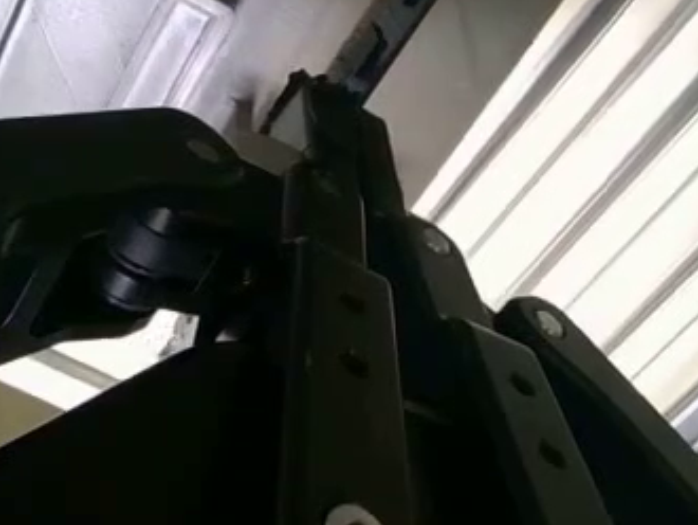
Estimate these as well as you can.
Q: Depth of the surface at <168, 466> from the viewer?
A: 7.4 centimeters
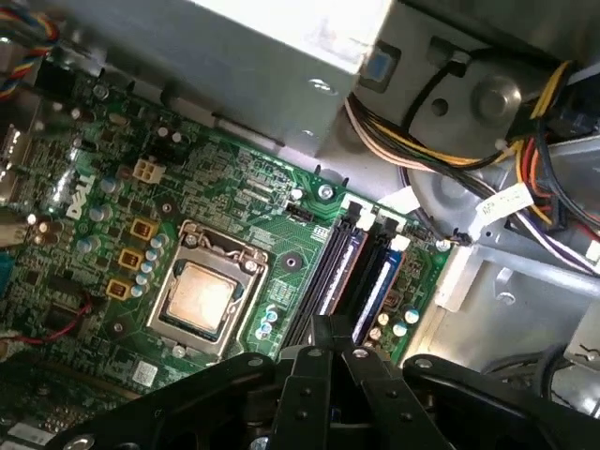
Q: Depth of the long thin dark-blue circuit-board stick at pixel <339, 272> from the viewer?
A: 20.5 centimeters
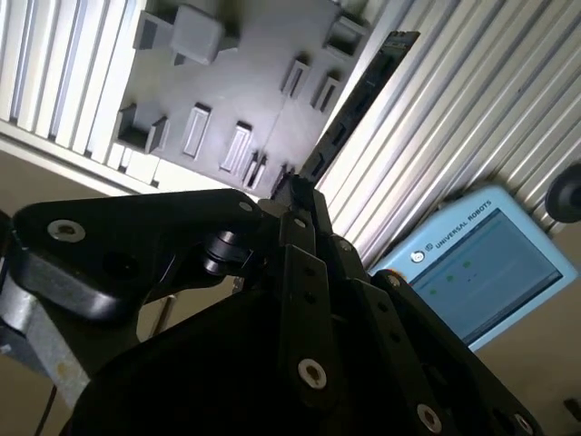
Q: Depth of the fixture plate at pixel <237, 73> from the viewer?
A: 36.4 centimeters
